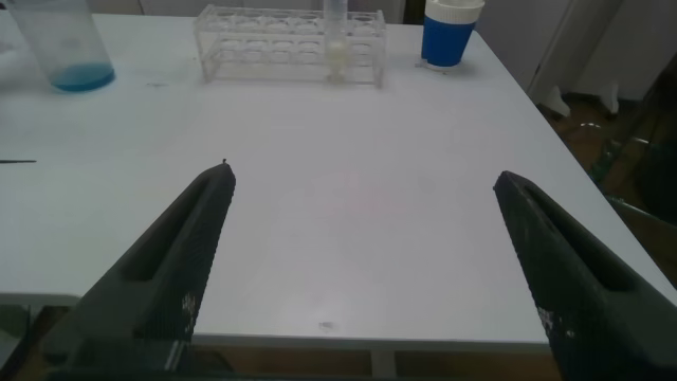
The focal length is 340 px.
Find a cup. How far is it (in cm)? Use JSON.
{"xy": [452, 15], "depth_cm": 44.6}
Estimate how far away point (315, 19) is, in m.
0.465
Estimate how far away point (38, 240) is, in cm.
27.1
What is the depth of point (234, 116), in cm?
40.4
